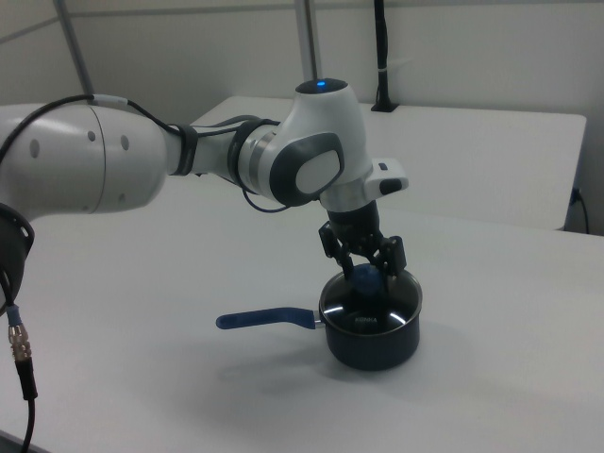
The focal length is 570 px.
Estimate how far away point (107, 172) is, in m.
0.547
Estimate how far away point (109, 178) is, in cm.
54.9
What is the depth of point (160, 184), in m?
0.608
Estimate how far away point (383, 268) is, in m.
0.877
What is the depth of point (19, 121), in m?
0.511
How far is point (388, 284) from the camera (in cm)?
89.8
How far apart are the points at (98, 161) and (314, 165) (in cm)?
26.9
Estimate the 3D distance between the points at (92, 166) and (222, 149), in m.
0.252
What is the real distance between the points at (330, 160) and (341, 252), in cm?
22.5
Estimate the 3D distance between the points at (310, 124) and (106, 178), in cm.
27.3
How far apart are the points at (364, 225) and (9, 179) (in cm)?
48.1
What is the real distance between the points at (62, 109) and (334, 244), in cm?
51.6
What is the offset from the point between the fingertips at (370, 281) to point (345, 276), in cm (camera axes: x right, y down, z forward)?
-3.9, -0.8, 1.3
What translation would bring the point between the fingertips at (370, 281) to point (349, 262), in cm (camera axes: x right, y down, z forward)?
-3.3, -3.0, 1.2
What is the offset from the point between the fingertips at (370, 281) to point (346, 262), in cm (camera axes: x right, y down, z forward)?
-3.8, -3.1, 0.5
